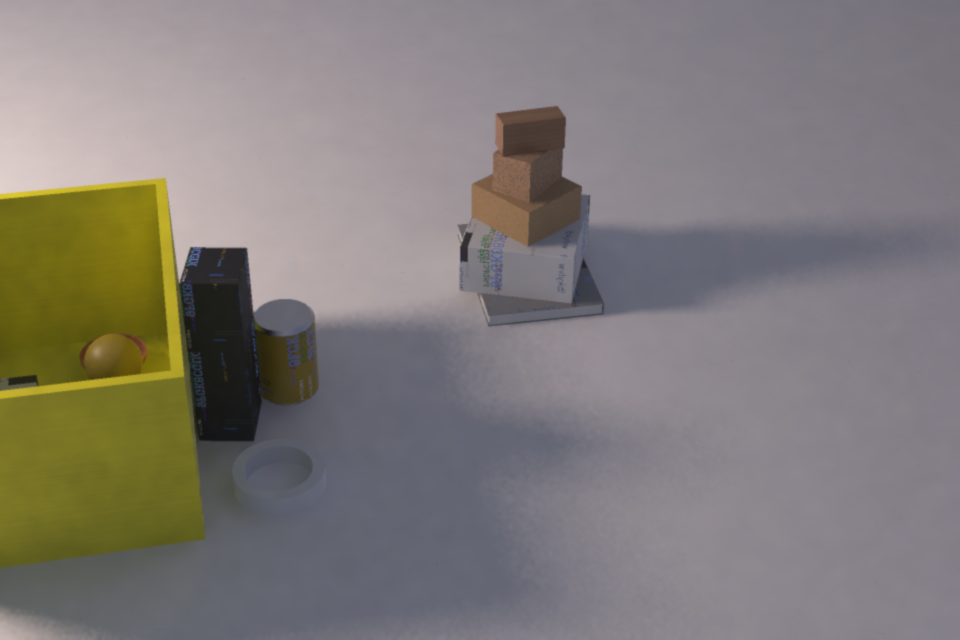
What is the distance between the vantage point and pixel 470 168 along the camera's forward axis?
227.0 centimetres

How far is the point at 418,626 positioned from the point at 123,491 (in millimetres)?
335

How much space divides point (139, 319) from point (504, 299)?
0.466 meters

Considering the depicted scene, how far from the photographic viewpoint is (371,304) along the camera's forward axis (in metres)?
1.973

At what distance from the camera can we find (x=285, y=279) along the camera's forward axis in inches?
79.49

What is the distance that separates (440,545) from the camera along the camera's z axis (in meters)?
1.605

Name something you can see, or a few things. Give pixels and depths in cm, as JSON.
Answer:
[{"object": "block", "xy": [530, 130], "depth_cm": 188.9}]

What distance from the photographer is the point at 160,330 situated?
6.260ft

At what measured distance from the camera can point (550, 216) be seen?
193.3 cm

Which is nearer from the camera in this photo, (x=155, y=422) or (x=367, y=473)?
(x=155, y=422)

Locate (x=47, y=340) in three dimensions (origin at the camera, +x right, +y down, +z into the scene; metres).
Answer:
(-0.542, 0.026, 1.881)

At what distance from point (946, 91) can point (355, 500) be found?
4.484 feet

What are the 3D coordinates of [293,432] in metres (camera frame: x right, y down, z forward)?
(-0.218, 0.132, 1.757)

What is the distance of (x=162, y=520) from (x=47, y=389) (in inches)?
8.09

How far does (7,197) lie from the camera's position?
1.760 meters

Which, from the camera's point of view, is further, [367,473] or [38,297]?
[38,297]

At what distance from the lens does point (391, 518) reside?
5.376 feet

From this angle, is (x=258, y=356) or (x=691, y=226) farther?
(x=691, y=226)
